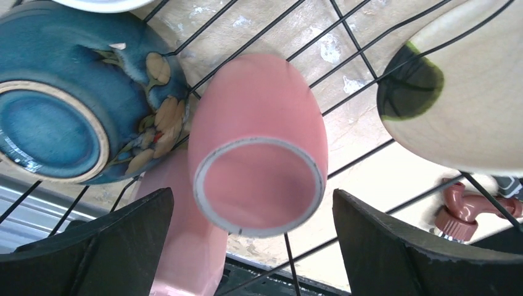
For someone facing the camera, would it be right to tell them the brown tap fitting is on their right compared to the pink mug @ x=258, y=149?
=> No.
Reading the scene left to right like a line of text, which comes first, the brown tap fitting or the pink mug?
=> The pink mug.
Compared with the pink mug, does the brown tap fitting need the focus ring turned more toward minimum focus?
=> No.
